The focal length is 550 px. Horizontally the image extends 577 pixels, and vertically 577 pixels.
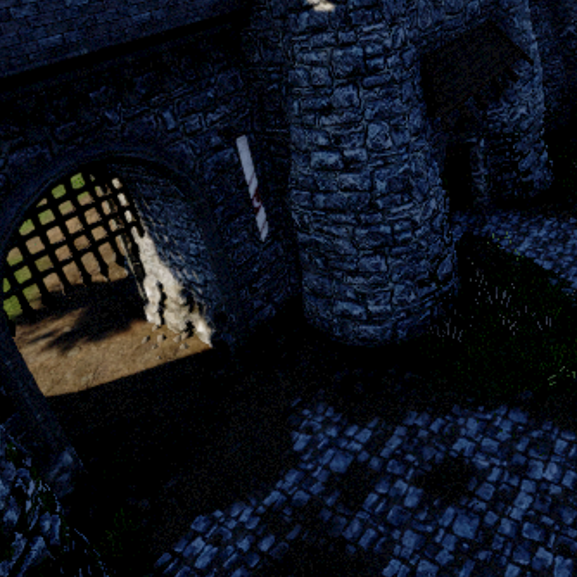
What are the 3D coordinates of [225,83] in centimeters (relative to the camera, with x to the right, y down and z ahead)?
(-149, -501, 1309)

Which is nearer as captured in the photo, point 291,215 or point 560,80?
point 291,215

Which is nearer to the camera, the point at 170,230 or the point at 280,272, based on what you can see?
the point at 170,230

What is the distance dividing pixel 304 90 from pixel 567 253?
31.3 feet

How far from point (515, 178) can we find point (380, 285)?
8.43 metres

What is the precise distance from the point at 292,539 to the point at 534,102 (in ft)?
50.9

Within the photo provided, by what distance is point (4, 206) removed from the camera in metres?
10.3

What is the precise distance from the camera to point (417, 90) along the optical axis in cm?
1229

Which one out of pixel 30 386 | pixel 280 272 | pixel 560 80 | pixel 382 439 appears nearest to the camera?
pixel 30 386

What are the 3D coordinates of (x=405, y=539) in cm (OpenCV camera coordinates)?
(217, 435, 1050)

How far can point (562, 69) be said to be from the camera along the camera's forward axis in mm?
22241

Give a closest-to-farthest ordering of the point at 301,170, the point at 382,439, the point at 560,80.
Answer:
the point at 382,439
the point at 301,170
the point at 560,80

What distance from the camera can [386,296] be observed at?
1395 cm

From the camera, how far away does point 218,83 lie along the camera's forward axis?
12933 millimetres

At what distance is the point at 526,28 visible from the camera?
54.4 ft

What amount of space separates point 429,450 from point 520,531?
2.30 m

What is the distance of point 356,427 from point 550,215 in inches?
407

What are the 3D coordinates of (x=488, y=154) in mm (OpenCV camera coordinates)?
(6821, -4571, 17603)

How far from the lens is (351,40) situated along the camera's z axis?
36.1 ft

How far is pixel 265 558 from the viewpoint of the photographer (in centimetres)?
1096

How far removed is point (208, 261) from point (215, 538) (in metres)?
6.34

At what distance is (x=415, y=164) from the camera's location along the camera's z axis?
12.4 metres
